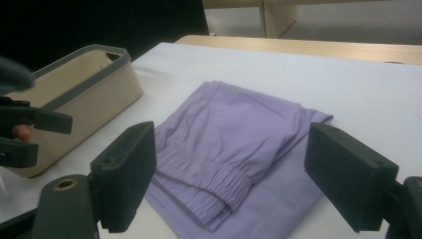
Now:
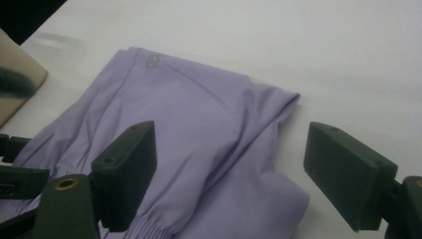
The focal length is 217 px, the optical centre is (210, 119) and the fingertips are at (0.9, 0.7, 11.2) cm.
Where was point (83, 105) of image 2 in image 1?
[182, 110]
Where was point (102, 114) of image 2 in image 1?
[195, 116]
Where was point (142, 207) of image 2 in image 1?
[238, 161]
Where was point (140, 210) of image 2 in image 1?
[236, 164]
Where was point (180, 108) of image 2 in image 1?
[252, 117]
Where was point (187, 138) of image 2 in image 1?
[259, 134]
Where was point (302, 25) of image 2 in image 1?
[333, 80]
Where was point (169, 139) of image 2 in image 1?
[245, 134]
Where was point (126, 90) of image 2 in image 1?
[212, 105]
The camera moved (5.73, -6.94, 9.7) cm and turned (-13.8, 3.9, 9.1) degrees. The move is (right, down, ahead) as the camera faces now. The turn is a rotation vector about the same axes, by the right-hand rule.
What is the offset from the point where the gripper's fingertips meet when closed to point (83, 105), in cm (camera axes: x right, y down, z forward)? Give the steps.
Match in image 1: (182, 110)
Lens distortion: small
Without the rotation = (182, 110) rotated by (13.8, -3.9, -9.1) degrees = (160, 62)
Shift in x = 160 − 83 = 77 px
Pixels from centre = 160 − 210 = -50 px
Depth = (focal length × move right − pixels from centre × move ahead) / shift = (217 × 5.73 − (-50) × 9.7) / 77 = (1243.41 − (-485)) / 77 = 1728.41 / 77 = 22.4 cm
Right of the camera ≈ -13.3 cm
Down from the camera ≈ -1.5 cm
Offset = (right, down, depth) − fingertips = (-13.3, -1.5, 22.4) − (0.9, 0.7, 11.2) = (-14.2, -2.2, 11.2) cm
Would the fingertips close on that exact spot? no
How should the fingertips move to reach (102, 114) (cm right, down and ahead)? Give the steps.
Match in image 1: (195, 116)
Lens distortion: small
Without the rotation = (195, 116) rotated by (13.8, -3.9, -9.1) degrees = (175, 66)
Shift in x = 175 − 102 = 73 px
Pixels from centre = 175 − 210 = -35 px
Depth = (focal length × move right − pixels from centre × move ahead) / shift = (217 × 5.73 − (-35) × 9.7) / 73 = (1243.41 − (-339.5)) / 73 = 1582.91 / 73 = 21.7 cm
Right of the camera ≈ -11.0 cm
Down from the camera ≈ -0.5 cm
Offset = (right, down, depth) − fingertips = (-11.0, -0.5, 21.7) − (0.9, 0.7, 11.2) = (-11.9, -1.2, 10.5) cm
Would the fingertips close on that exact spot? no
